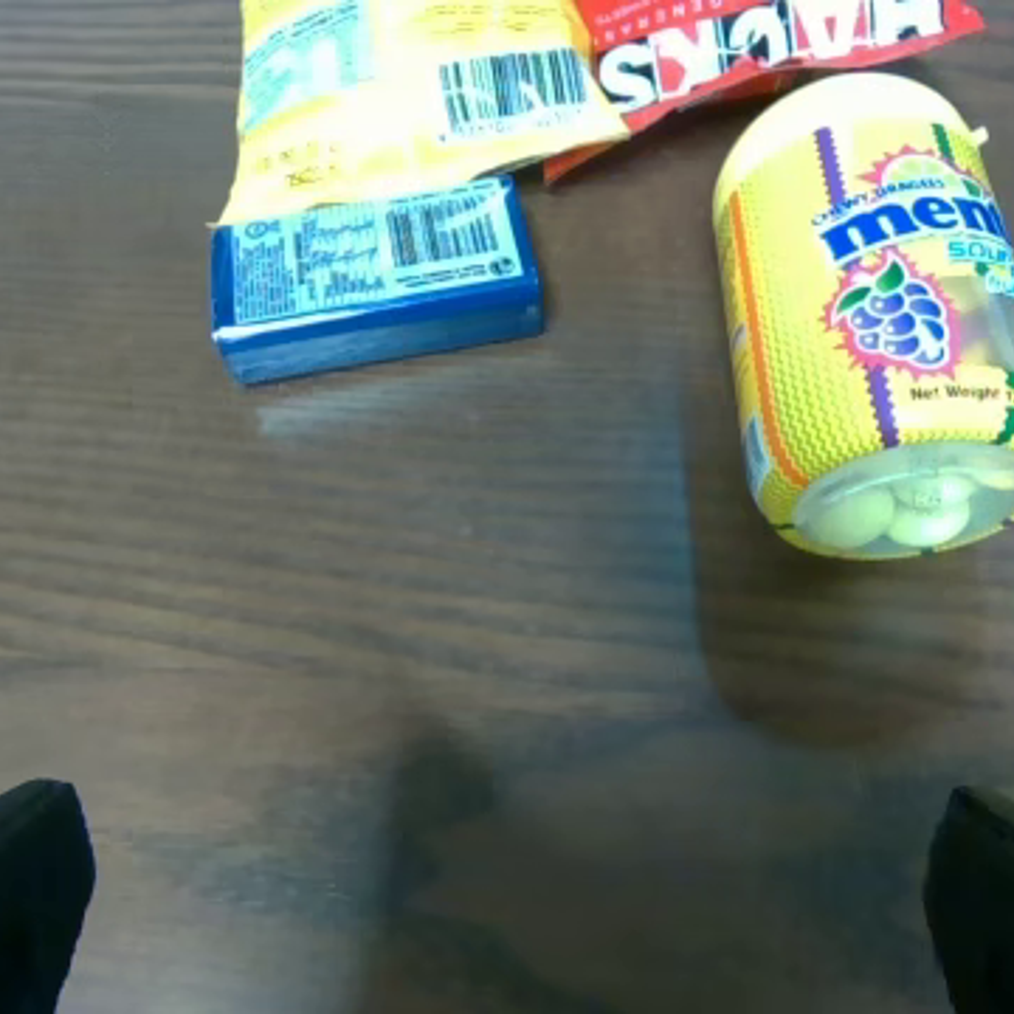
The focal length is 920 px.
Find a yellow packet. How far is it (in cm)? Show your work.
Position in the image: (409, 94)
Edge pixels: (240, 111), (615, 111)
Size in pixels = 615 − 240 = 375 px
Physical size ≈ 10.2 cm
Distance = focal length × physical size ÷ size in pixels = 920 × 10.2 ÷ 375 = 25.0 cm
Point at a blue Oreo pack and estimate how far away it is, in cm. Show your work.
Position in the image: (376, 280)
Edge pixels: (211, 309), (530, 254)
Size in pixels = √((530 − 211)² + (309 − 254)²) = 324 px
Physical size ≈ 7.6 cm
Distance = focal length × physical size ÷ size in pixels = 920 × 7.6 ÷ 324 = 21.6 cm
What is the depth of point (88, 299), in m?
0.249
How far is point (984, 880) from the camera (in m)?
0.084
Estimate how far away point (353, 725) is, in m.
0.186
